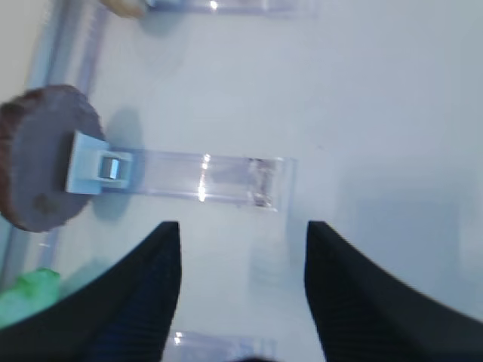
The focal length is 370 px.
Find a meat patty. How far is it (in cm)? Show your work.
Position in the image: (41, 154)
Edges: (52, 85), (52, 228)
Apparent size = 228 - 85 = 143 px
Real size ≈ 8.3 cm
Distance = focal length * real size / apparent size = 370 * 8.3 / 143 = 21.5 cm
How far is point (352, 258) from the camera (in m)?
0.09
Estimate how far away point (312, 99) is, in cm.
25.9
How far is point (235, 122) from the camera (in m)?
0.26
